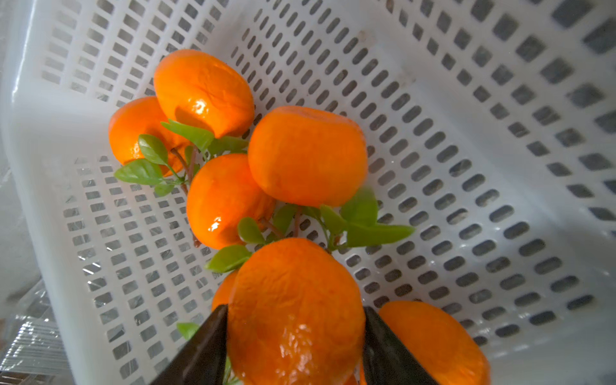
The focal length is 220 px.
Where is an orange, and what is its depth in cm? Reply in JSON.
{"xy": [306, 147], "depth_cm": 9.6}
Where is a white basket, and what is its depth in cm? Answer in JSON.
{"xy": [475, 87], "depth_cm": 9.8}
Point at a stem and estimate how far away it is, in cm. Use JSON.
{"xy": [270, 226], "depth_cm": 13.2}
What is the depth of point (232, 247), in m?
0.121
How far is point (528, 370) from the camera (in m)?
0.109
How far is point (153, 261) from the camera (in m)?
0.160
